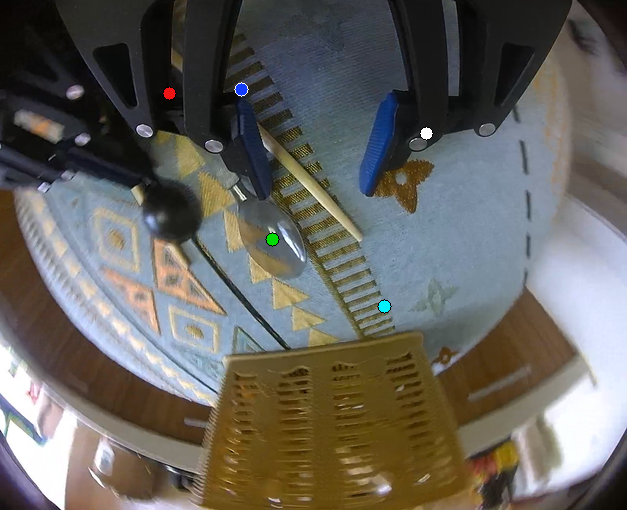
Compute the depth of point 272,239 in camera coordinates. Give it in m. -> about 0.133 m
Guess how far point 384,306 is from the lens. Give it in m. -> about 0.168 m
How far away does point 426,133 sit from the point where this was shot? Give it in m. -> about 0.070 m
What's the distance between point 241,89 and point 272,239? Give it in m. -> about 0.083 m
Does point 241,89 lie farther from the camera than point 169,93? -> yes
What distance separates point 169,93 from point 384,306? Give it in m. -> about 0.178 m
